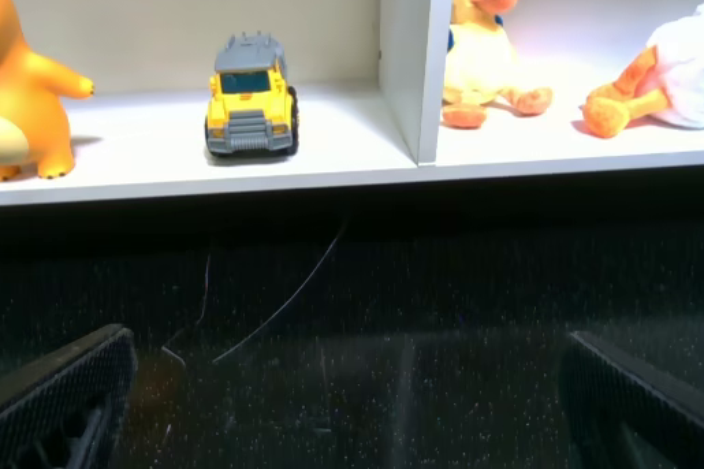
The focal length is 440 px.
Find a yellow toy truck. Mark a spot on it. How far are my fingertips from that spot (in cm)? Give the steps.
Where the fingertips would meet: pixel (319, 388), depth ~ 9.6 cm
Yellow toy truck: pixel (252, 99), depth ~ 28.7 cm
Ahead = object depth - fingertip depth = 28.7 - 9.6 = 19.1 cm
Right of the fingertips ~ -4.3 cm
Down from the fingertips ~ -11.7 cm
Total distance = sqrt(ahead**2 + right**2 + down**2) = sqrt(19.1**2 + (-4.3)**2 + (-11.7)**2) = 22.8 cm
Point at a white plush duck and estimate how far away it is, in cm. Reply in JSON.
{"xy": [682, 78], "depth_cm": 30.0}
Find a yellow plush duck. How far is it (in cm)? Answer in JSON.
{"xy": [480, 59], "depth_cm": 35.4}
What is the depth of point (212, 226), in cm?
41.8
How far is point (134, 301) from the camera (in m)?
0.336
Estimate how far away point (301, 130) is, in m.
0.357
